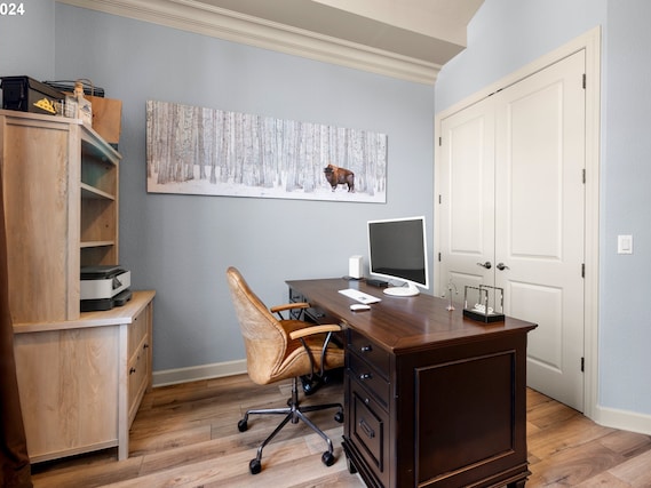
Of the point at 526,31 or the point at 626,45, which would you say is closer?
the point at 626,45

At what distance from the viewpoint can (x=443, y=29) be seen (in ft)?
8.79

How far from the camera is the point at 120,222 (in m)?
2.29

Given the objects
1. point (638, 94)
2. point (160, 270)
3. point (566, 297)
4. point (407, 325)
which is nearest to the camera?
point (407, 325)

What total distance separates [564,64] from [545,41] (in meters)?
0.27

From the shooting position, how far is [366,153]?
2862 millimetres

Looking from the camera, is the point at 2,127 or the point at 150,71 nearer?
the point at 2,127

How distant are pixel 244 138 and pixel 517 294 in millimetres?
2487

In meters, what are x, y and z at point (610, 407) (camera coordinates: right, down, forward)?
(1.73, 0.99, 1.78)

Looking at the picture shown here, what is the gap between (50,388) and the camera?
1.51m

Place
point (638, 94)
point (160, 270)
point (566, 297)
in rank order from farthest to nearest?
point (160, 270) → point (566, 297) → point (638, 94)

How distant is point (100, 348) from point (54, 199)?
74 cm

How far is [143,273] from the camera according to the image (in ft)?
7.66

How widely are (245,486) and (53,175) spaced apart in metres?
1.67

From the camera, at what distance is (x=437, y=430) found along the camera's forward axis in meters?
1.13

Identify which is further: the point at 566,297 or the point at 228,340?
the point at 228,340

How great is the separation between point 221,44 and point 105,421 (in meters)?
2.64

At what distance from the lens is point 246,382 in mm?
2419

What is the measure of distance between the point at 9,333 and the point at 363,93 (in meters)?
2.89

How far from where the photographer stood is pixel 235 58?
2.51 m

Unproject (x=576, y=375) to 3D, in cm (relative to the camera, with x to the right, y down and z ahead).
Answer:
(165, 87, 195)

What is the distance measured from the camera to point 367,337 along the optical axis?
1.23m

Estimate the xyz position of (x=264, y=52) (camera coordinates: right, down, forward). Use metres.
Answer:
(-0.50, -1.60, 2.58)
